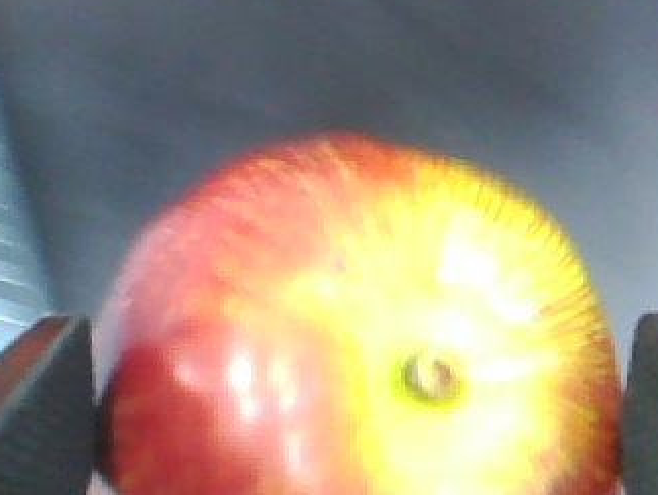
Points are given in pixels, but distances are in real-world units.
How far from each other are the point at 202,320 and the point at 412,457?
3.0 centimetres

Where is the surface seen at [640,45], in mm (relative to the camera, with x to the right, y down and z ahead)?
(116, -75, 367)

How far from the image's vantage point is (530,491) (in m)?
0.123

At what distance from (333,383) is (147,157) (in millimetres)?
285

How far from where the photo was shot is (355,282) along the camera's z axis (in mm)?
127

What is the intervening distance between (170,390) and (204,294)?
0.012m

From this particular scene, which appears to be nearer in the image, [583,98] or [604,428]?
[604,428]

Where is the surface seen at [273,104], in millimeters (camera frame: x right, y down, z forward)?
(-22, -55, 389)

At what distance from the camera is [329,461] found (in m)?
0.118

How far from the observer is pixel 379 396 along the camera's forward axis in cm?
12.1

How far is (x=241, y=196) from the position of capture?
0.138 m

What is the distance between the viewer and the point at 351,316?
0.408 feet

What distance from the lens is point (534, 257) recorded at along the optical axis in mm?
133

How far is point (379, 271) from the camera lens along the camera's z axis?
5.03 inches

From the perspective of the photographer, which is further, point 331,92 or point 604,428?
point 331,92

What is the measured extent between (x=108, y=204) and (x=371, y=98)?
10.9 centimetres

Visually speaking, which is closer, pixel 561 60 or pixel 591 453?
pixel 591 453

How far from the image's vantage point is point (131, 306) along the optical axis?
139 mm

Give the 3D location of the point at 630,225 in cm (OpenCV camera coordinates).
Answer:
(10.8, -0.8, 36.1)

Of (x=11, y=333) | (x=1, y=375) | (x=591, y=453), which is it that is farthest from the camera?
(x=11, y=333)

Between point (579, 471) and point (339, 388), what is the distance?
3.3 cm

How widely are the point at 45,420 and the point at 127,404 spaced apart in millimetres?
33

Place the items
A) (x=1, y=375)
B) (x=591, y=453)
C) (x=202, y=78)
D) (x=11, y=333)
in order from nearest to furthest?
(x=1, y=375) → (x=591, y=453) → (x=11, y=333) → (x=202, y=78)
